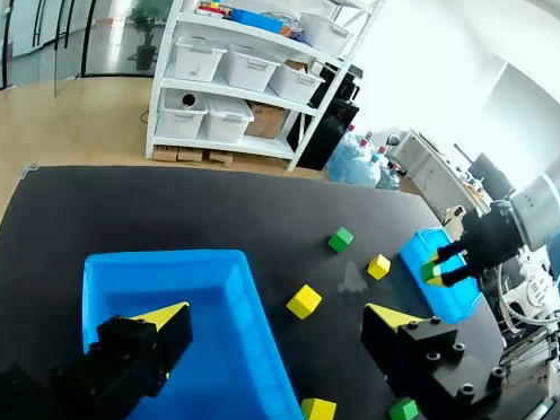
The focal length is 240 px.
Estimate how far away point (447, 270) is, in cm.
50.2
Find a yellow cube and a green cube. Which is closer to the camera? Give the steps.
Yellow cube: pixel (306, 299), depth ≈ 29.4 cm
Green cube: pixel (341, 238), depth ≈ 40.4 cm
Comparison: 29.4 < 40.4
Closer to the camera: yellow cube
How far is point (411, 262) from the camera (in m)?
0.461
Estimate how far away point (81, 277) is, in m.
0.213
